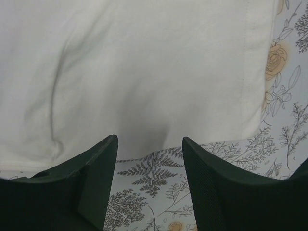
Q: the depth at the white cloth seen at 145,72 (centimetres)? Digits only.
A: 15.0
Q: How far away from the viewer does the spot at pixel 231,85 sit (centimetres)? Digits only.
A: 16.5
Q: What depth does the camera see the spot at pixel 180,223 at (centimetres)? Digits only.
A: 23.6
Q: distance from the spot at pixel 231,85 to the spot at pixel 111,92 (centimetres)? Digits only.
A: 10.3
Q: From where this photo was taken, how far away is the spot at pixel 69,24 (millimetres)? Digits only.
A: 129
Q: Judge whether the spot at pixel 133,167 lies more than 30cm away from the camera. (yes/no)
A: No.
